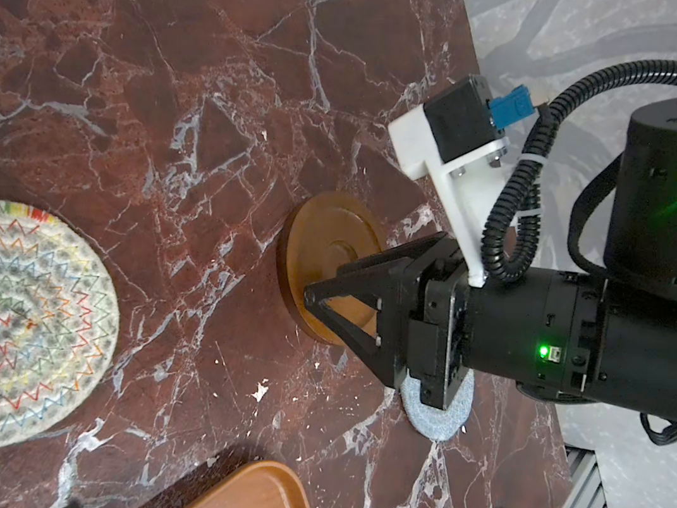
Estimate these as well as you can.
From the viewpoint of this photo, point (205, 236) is 25.7 cm away.
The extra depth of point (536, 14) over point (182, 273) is 32.5 cm.
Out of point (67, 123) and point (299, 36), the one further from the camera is point (299, 36).
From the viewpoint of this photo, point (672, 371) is 19.3 cm away.
